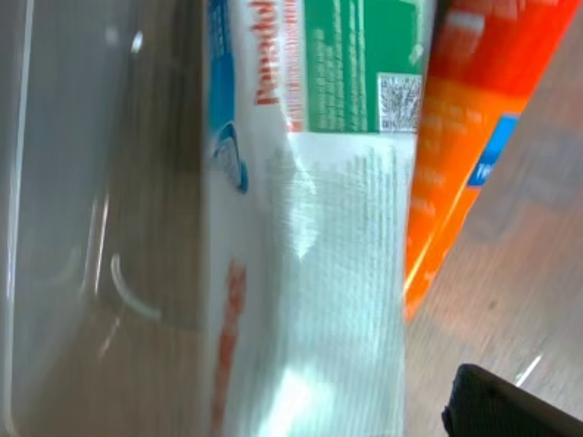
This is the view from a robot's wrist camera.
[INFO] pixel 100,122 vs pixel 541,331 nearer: pixel 100,122
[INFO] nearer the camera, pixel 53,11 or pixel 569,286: pixel 53,11
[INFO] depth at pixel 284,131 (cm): 11.1
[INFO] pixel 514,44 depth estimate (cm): 11.6
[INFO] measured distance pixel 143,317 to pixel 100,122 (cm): 8.2
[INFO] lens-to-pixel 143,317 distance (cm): 19.2
